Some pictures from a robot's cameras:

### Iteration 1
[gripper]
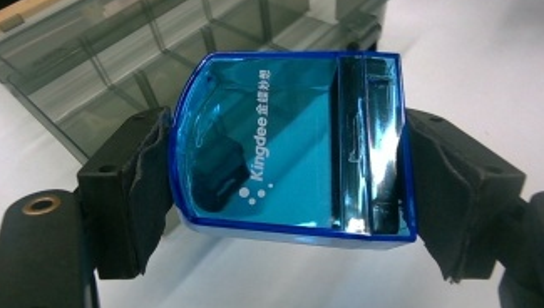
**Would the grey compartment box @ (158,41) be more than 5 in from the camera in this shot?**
yep


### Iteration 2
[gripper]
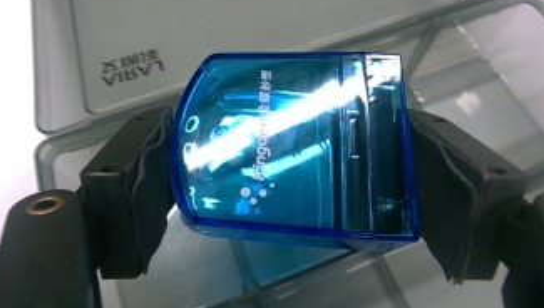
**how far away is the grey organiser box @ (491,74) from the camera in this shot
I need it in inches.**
~6.9 in

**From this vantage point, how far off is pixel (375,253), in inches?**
~5.5 in


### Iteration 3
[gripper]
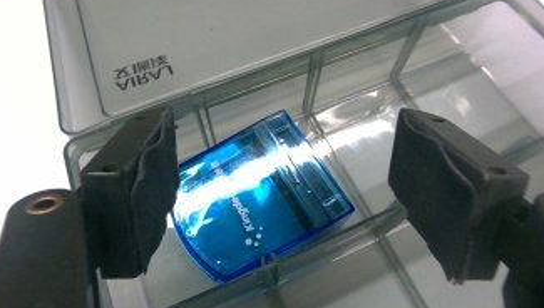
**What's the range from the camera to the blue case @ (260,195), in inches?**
~5.3 in


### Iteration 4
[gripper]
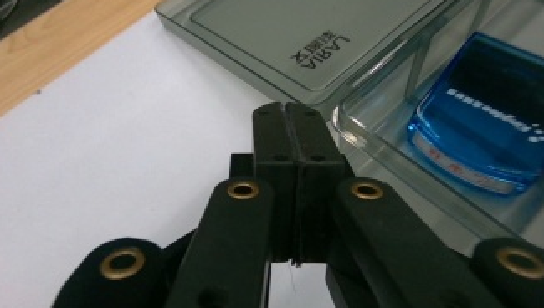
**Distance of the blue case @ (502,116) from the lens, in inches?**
~5.4 in

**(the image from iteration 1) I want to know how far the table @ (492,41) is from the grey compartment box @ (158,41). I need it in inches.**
~9.0 in

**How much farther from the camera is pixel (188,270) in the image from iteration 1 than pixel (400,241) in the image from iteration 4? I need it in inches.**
3.8 in

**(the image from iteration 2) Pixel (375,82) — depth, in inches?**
~3.9 in

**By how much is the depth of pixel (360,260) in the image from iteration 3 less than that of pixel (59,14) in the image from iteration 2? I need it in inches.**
1.5 in

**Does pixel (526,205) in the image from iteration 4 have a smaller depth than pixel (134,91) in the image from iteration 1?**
yep

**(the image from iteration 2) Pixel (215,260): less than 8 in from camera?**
yep

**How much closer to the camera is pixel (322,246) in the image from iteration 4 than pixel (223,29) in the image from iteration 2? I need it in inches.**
3.7 in

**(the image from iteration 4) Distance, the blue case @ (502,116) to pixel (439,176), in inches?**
~1.2 in

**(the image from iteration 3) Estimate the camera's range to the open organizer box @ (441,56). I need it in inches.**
~7.6 in

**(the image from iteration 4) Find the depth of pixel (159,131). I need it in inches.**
~7.1 in

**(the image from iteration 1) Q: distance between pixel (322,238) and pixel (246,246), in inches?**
~3.3 in

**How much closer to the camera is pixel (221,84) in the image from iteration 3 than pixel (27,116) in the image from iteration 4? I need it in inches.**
2.4 in

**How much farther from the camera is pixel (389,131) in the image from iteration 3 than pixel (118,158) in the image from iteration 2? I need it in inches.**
3.8 in

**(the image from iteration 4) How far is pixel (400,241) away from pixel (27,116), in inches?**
~8.2 in

